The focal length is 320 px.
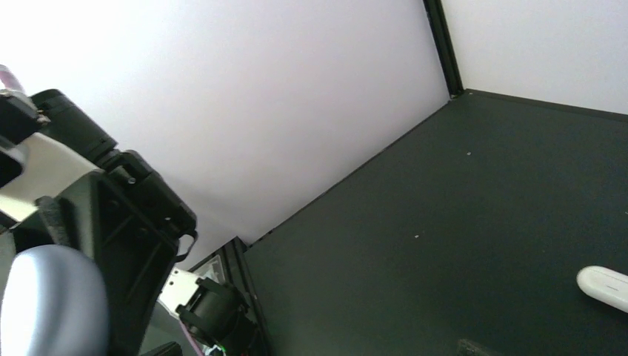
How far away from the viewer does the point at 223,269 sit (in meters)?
0.75

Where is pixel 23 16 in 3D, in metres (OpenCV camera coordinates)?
(-0.481, -0.272, 0.533)

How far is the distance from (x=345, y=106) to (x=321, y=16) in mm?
213

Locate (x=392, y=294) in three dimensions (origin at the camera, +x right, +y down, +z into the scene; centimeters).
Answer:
(12.9, 18.1, 50.2)

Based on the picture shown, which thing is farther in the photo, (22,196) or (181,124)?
(181,124)

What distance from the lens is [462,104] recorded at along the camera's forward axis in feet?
2.65

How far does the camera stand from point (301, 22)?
69.6cm

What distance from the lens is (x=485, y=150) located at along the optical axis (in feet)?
2.11

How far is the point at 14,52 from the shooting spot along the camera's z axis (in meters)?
0.55

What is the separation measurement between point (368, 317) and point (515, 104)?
0.57 meters

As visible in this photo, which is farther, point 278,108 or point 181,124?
point 278,108

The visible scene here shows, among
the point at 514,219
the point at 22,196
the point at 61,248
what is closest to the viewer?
the point at 61,248

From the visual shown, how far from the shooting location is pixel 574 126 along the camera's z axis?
57.9 cm

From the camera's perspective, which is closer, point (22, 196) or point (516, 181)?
point (22, 196)

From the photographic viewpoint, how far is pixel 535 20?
597mm

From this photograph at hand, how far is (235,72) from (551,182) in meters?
0.62

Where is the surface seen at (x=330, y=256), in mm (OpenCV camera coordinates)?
(40, 151, 629)

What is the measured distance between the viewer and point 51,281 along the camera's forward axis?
105 mm

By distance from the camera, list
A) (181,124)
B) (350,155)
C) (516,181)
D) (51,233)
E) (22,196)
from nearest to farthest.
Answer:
(51,233) < (22,196) < (516,181) < (181,124) < (350,155)

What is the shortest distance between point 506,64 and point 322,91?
417mm

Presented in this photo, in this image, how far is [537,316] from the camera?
0.39m

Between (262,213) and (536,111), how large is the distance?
2.154ft

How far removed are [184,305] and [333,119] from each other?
0.54m
